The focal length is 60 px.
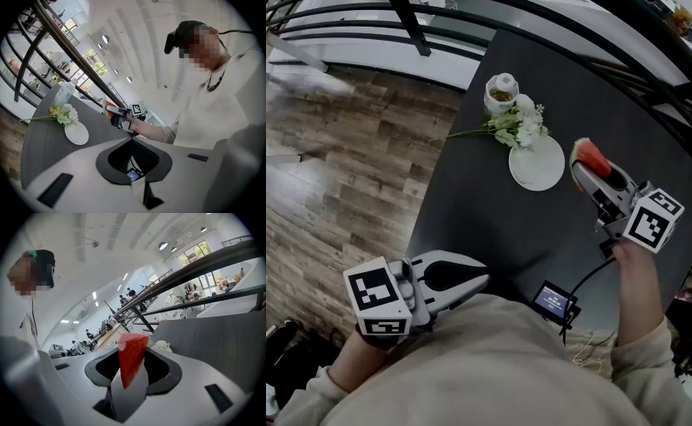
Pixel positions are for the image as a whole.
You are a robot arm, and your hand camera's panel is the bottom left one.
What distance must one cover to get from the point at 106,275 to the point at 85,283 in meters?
0.959

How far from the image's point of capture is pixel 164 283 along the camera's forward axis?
0.347 meters

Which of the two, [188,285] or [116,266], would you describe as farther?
[188,285]

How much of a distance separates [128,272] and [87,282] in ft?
6.663

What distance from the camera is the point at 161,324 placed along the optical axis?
47.7 cm

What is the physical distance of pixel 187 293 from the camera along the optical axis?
4.906 metres

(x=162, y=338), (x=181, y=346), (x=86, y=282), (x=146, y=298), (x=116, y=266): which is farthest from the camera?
(x=116, y=266)

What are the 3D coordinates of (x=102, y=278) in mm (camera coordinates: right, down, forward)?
(-1243, -1642, 2165)

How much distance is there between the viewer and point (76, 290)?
5.464ft

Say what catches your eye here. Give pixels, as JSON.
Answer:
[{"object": "wedge", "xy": [131, 358]}]

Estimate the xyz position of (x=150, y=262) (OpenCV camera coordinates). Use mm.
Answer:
(1280, -4146, 3703)

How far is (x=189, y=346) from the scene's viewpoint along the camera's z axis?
21.9cm

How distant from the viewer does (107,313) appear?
678.8 cm

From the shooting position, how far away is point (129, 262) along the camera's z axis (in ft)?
9.165

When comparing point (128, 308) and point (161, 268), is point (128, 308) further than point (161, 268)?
No

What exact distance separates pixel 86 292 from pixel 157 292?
96.75 inches

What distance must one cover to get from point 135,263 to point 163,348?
4.359 m

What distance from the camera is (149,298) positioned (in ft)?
1.764
